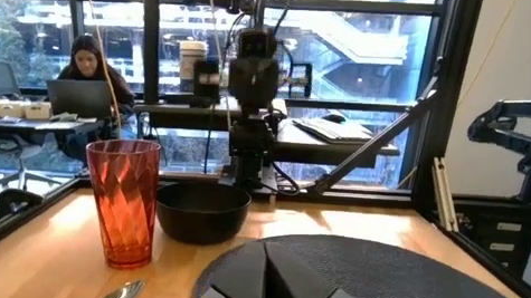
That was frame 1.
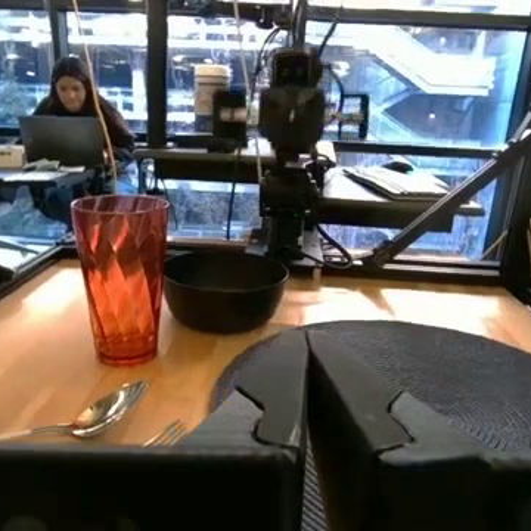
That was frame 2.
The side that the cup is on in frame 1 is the left.
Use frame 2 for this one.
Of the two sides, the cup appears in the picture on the left.
